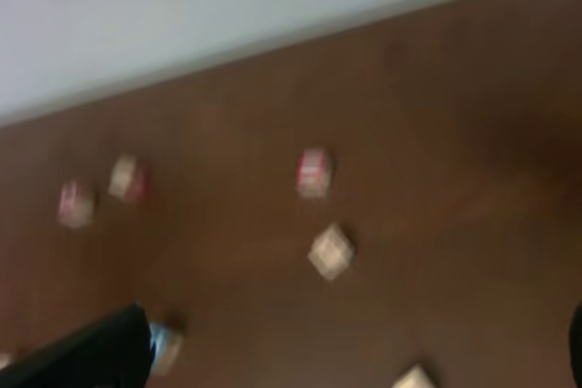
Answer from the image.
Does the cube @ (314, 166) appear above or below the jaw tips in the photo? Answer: above
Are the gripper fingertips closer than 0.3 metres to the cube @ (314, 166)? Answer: no
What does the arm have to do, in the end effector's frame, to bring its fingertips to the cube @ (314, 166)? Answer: 0.051 metres left, 0.138 metres down, 0.415 metres forward
